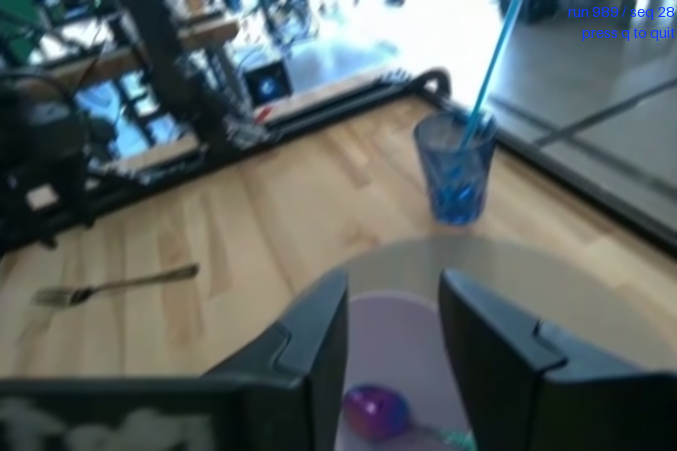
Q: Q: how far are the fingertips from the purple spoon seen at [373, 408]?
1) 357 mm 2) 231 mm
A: 2) 231 mm
